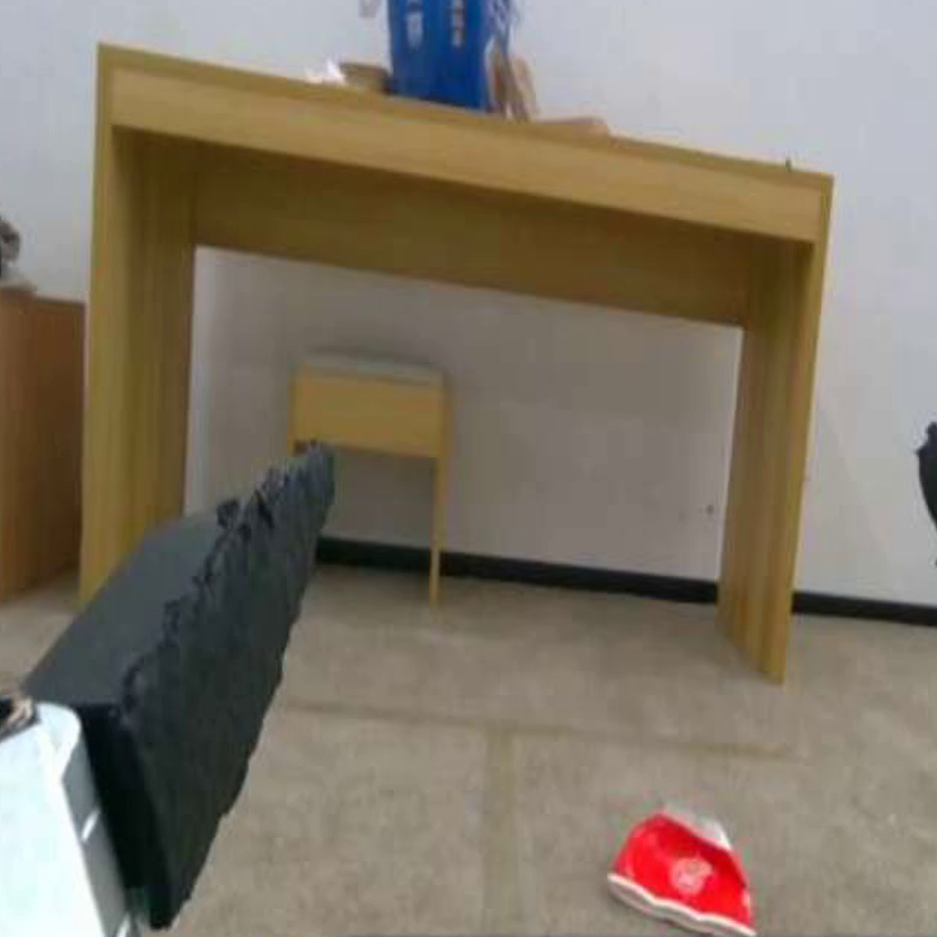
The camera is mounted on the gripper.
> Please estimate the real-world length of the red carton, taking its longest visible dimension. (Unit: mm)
149 mm
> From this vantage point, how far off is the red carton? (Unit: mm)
811 mm
